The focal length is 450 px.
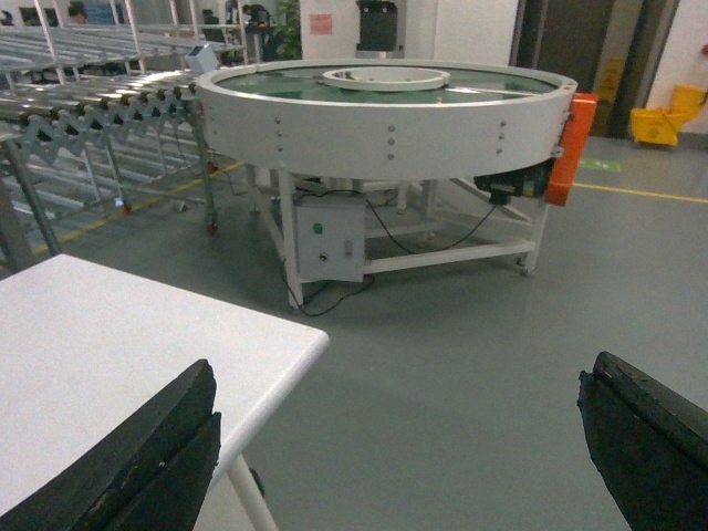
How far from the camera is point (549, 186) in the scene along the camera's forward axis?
1769 millimetres

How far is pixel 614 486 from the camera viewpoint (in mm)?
90

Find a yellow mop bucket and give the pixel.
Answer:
[665,111]

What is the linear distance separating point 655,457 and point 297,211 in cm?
160.8

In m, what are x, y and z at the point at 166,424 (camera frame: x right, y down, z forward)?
(-0.035, 0.026, 0.080)

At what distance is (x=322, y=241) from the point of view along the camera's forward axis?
1.690m

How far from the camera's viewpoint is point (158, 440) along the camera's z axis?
78 mm

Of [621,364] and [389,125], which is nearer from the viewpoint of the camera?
[621,364]

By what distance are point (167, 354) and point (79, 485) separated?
0.461m

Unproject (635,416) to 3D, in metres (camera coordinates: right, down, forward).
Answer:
(0.051, 0.026, 0.083)

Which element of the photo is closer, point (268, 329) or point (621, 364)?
point (621, 364)

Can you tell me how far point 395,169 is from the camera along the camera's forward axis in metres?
1.465

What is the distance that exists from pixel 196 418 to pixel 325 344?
1.446 feet

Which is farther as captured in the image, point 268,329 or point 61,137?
point 61,137

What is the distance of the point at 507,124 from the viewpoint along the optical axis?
150.0 cm

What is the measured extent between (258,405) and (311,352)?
9.3 centimetres

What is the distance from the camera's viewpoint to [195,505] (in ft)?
0.293

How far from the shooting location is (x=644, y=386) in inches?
3.34
